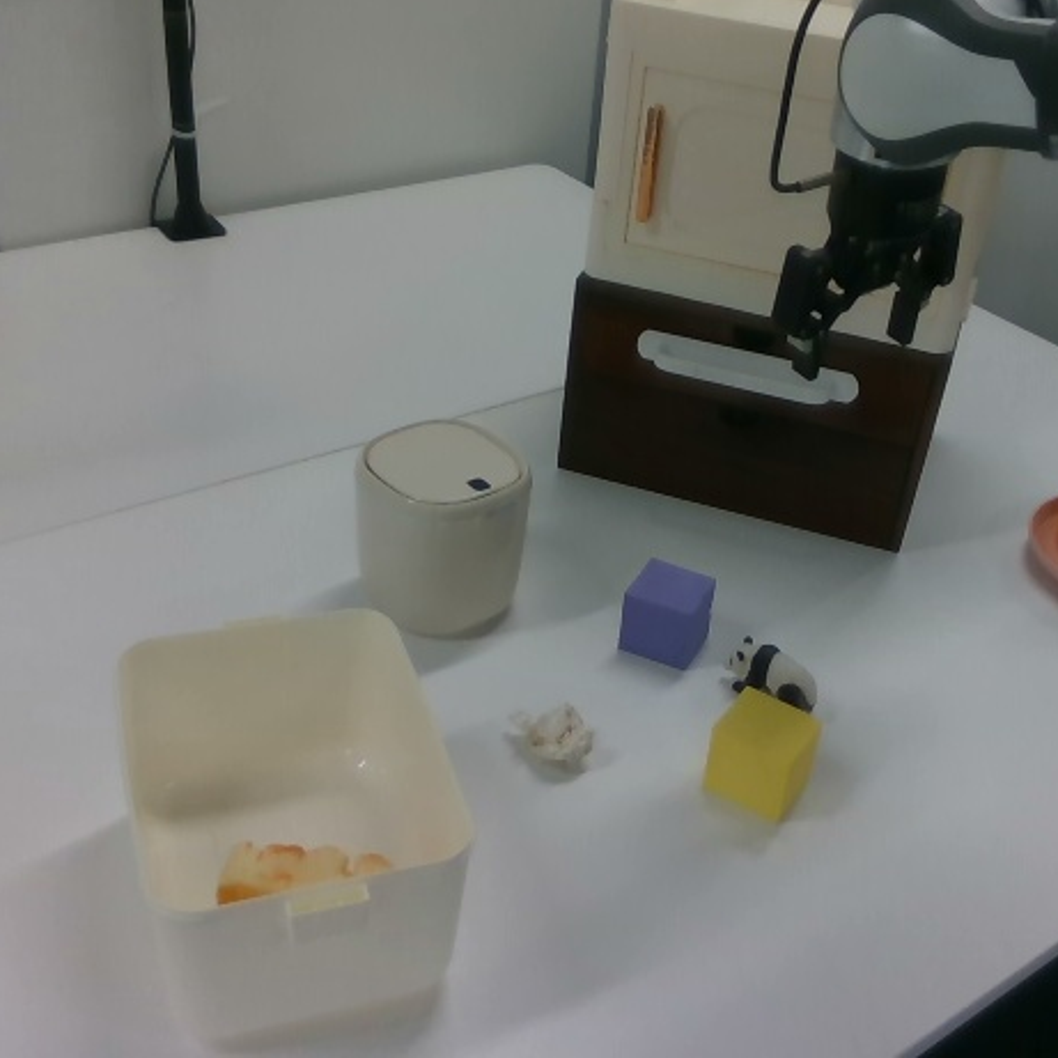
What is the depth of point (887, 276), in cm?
99.2
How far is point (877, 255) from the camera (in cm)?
97.3
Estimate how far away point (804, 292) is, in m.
0.95
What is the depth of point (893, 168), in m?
0.91
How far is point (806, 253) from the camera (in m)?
0.95
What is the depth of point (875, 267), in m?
0.96
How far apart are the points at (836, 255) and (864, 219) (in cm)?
3.5
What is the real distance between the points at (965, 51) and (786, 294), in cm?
27.4
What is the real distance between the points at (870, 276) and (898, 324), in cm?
9.6
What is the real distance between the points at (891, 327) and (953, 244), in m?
0.08
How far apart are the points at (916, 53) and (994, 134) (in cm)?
5.9
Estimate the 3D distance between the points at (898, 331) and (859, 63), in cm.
33.0
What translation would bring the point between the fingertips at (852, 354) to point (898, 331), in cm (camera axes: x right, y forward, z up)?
3.8, 1.5, 1.9
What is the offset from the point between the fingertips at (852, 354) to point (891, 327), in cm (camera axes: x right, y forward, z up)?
3.4, 2.0, 2.3
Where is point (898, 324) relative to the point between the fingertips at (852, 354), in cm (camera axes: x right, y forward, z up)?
3.7, 1.2, 2.4
